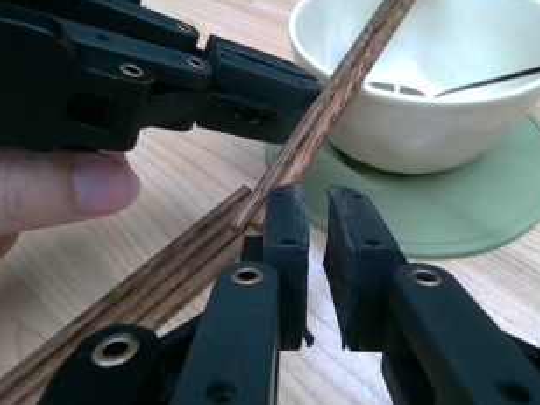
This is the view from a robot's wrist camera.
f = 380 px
Estimate depth: the spot at (335, 13).
(a) 9.6 centimetres
(b) 4.4 centimetres
(c) 2.1 centimetres
(d) 20.9 centimetres

(d) 20.9 centimetres

Which one's nearer, the spot at (405, 344) or the spot at (498, 67)?
(a) the spot at (498, 67)
(b) the spot at (405, 344)

(b) the spot at (405, 344)

distance from camera to the spot at (302, 377)?
(a) 40.7 centimetres
(b) 14.4 centimetres
(c) 24.2 centimetres

(b) 14.4 centimetres

Distance from camera: which is greater, the spot at (225, 53) or the spot at (223, 169)?
(a) the spot at (223, 169)
(b) the spot at (225, 53)

(a) the spot at (223, 169)

Looking at this photo, what's the depth of the spot at (269, 151)?
(a) 21.9 centimetres
(b) 42.5 centimetres

(a) 21.9 centimetres

dist the spot at (302, 377) to the spot at (269, 151)?
(a) 12.2 centimetres
(b) 8.5 centimetres
(c) 5.9 centimetres
(d) 4.1 centimetres

(a) 12.2 centimetres

